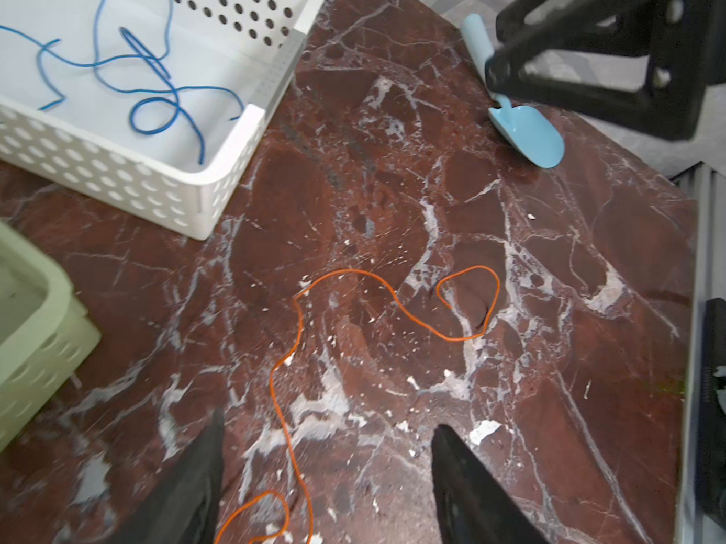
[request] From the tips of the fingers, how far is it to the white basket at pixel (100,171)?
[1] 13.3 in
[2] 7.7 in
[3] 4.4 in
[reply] [2] 7.7 in
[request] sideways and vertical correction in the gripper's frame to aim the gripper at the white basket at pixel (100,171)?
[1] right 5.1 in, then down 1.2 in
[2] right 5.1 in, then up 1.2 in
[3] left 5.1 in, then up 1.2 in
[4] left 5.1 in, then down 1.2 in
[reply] [3] left 5.1 in, then up 1.2 in
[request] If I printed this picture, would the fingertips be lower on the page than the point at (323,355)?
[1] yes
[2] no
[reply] [1] yes
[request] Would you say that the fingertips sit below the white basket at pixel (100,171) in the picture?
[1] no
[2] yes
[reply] [2] yes
